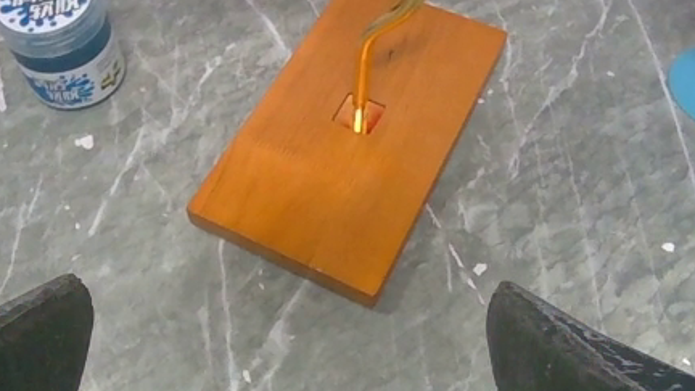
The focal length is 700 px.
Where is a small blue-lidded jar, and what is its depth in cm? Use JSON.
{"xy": [49, 5], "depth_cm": 41.3}
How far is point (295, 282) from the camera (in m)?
0.396
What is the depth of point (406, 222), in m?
0.392
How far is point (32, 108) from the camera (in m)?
0.462
